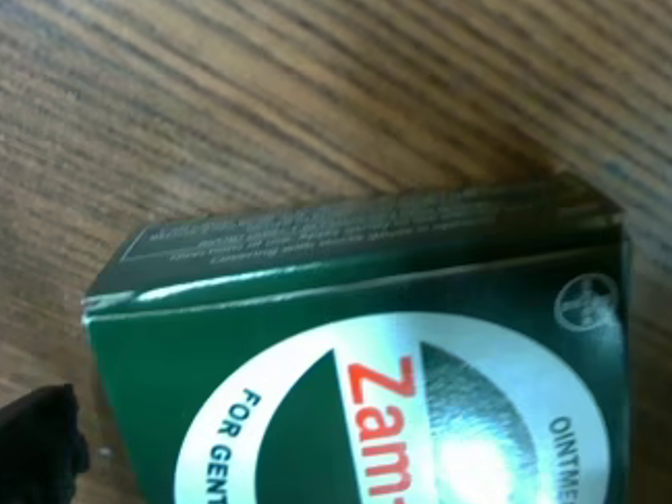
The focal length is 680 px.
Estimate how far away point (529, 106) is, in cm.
9.7
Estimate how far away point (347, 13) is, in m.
0.091
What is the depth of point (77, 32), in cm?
8.9
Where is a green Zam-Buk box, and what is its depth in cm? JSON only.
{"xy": [361, 351], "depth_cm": 7.7}
